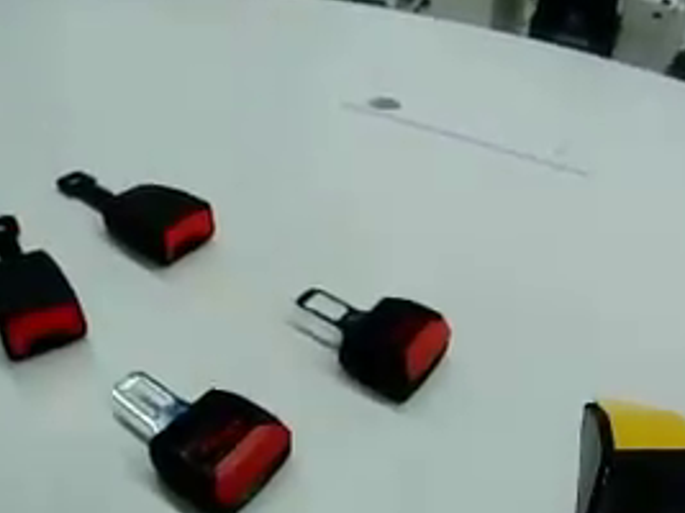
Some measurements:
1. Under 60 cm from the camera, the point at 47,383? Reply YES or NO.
YES.
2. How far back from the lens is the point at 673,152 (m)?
0.585 m from the camera.
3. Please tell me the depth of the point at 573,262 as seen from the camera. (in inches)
It's about 15.2 in away.
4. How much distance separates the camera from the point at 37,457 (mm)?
I'd estimate 217 mm.
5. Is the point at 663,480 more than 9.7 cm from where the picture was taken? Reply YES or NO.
NO.
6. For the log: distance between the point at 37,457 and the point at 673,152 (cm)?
About 70.4 cm, straight-line.
